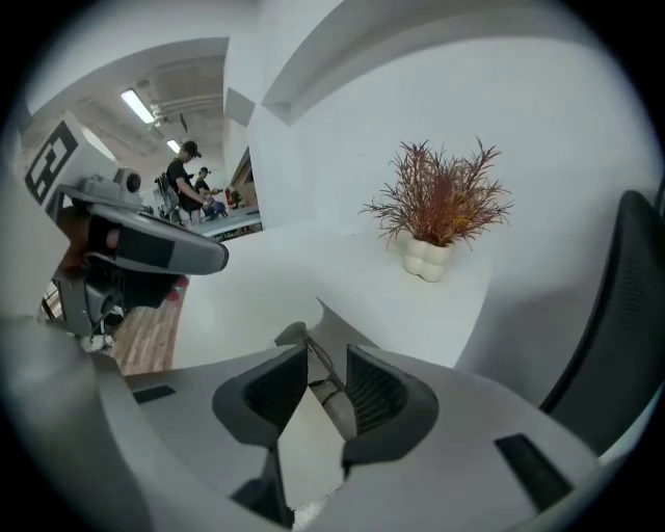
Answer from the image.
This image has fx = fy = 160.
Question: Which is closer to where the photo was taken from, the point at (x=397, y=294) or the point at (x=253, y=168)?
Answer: the point at (x=397, y=294)

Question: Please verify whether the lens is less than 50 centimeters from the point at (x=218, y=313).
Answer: yes

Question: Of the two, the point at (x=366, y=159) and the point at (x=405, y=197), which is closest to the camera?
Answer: the point at (x=405, y=197)

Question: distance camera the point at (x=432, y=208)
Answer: about 24.1 centimeters

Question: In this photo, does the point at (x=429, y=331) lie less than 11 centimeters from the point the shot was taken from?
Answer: no

